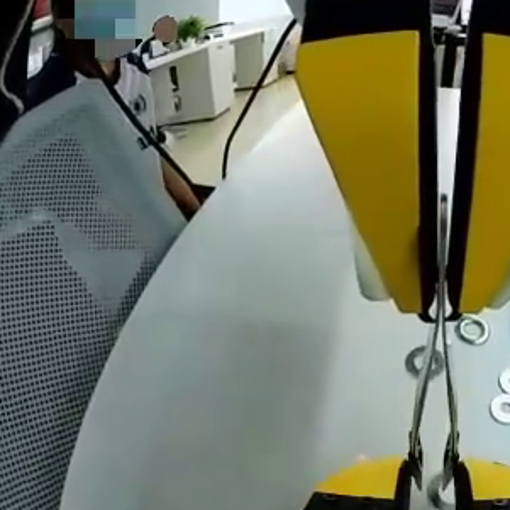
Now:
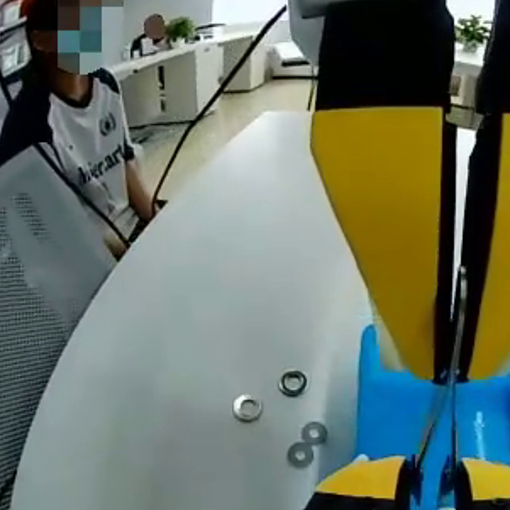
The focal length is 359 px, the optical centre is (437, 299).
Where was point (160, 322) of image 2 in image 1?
[268, 278]
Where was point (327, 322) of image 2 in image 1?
hidden
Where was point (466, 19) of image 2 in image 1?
hidden
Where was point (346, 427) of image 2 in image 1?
out of view
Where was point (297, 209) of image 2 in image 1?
hidden
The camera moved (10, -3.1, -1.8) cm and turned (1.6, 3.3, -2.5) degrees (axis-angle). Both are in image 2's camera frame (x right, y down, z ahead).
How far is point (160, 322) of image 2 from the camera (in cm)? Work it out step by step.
Match in image 1: (268, 278)
Lens distortion: too large to triangulate
Depth by eye: about 22.0 cm
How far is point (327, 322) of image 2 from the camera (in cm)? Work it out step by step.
Match in image 1: hidden, so can't triangulate
Depth by eye: about 25.8 cm
